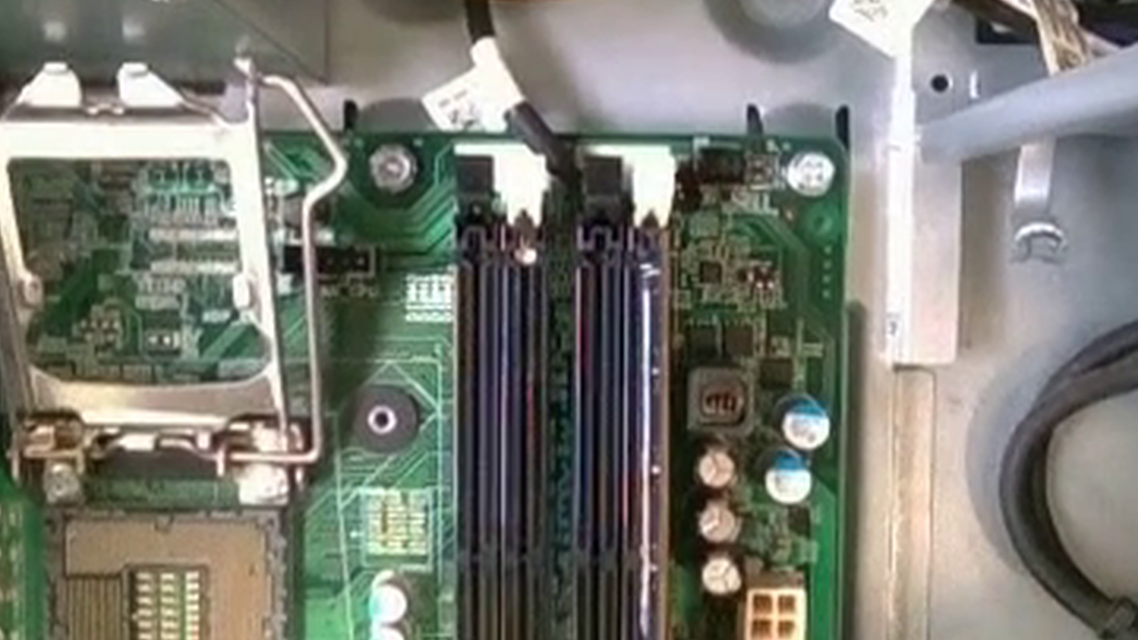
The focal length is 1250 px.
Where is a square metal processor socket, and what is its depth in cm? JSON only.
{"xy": [152, 625], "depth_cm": 21.7}
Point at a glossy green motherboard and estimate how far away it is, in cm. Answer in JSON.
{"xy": [389, 424], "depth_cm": 21.6}
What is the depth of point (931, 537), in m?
0.234
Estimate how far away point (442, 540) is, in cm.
21.8
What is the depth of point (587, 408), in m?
0.211
